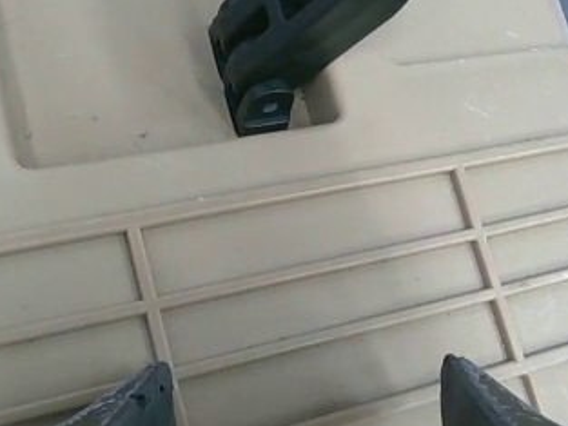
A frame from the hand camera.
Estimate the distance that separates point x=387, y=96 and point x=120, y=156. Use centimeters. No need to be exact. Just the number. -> 7
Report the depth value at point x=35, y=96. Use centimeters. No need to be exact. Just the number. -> 18
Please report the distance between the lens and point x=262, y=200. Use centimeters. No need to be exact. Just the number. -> 17
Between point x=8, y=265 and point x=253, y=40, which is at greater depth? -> point x=253, y=40
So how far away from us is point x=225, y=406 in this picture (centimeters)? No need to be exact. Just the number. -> 15
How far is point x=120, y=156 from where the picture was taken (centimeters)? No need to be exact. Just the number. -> 17
